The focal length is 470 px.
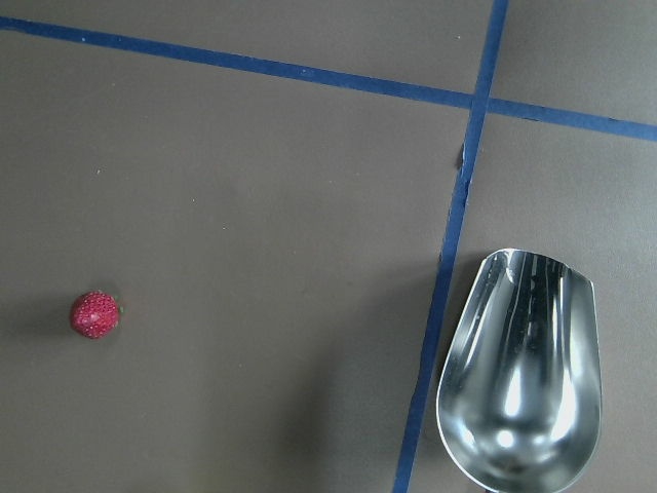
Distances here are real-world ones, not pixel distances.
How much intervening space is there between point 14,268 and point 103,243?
0.071m

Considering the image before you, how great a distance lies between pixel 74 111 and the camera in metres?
0.343

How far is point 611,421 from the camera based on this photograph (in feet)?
1.032

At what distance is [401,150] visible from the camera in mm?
323

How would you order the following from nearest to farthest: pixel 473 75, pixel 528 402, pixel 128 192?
pixel 528 402 → pixel 473 75 → pixel 128 192

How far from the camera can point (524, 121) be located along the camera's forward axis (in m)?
0.316

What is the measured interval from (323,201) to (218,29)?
14.3 centimetres

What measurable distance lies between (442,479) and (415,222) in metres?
0.176

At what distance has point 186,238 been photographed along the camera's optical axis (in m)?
0.337

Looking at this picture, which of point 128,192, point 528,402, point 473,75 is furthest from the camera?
point 128,192

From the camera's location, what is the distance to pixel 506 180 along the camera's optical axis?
0.318 metres

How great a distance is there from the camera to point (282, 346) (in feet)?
1.088

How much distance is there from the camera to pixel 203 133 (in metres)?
0.335

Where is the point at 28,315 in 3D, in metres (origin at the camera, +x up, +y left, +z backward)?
(-0.052, 0.221, -0.347)

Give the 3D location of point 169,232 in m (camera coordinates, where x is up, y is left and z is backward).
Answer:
(0.009, 0.114, -0.338)

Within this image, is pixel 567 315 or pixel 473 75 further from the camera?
pixel 473 75

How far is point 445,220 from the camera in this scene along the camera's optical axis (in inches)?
12.65

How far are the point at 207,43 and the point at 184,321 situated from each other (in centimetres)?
19.7

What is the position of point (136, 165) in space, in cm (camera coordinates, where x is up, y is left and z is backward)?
(5.7, 13.8, -33.9)

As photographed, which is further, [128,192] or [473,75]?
[128,192]

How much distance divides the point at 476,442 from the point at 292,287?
155 millimetres

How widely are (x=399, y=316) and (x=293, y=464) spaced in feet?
0.420
